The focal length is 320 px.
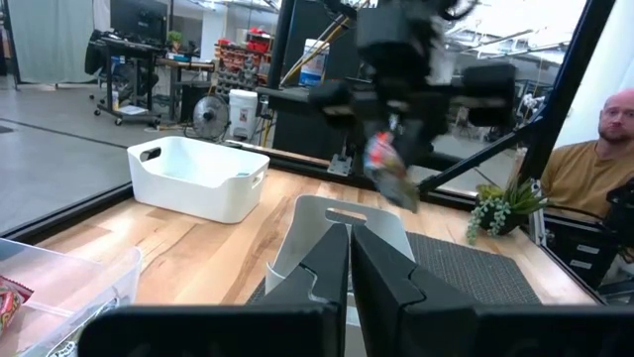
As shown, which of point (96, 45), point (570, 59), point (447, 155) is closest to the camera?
point (570, 59)

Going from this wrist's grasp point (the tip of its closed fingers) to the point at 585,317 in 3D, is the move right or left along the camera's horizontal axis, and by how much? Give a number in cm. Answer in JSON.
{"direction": "right", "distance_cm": 1.9}

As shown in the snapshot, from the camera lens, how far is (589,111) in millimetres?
2585

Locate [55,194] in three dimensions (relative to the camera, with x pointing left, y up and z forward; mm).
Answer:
(1674, -84, 2012)

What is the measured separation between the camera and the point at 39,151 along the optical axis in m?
2.510

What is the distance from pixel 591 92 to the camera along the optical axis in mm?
2598

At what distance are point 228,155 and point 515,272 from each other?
55.8 cm

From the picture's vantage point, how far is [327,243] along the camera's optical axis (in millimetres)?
88

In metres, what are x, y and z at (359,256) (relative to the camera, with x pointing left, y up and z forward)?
(-0.011, -0.020, 0.086)

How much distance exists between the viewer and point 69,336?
218 millimetres

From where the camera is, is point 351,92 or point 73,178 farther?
point 73,178

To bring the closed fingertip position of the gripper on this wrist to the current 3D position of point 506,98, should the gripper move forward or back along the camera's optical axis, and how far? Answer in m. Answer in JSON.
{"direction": "forward", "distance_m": 0.169}

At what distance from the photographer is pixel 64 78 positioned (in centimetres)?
399.0

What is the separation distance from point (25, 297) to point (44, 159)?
2799mm

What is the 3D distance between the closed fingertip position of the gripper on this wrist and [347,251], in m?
0.026

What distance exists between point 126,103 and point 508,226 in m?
4.167

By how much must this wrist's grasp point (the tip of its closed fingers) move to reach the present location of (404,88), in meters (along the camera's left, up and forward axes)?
(-0.064, 0.100, 0.168)

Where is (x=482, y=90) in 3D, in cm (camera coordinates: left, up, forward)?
(-14.1, 7.9, 27.6)

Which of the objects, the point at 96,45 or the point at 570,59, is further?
the point at 96,45

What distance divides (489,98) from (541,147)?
0.572 meters

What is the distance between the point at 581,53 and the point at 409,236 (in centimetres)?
52.1

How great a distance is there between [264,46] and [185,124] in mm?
1284

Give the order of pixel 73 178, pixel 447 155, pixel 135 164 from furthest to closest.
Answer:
pixel 73 178 → pixel 447 155 → pixel 135 164

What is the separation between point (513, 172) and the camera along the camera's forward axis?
77.2 centimetres

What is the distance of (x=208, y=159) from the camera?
2.080 ft

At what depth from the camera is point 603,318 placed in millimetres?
35

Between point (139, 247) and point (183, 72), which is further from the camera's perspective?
point (183, 72)
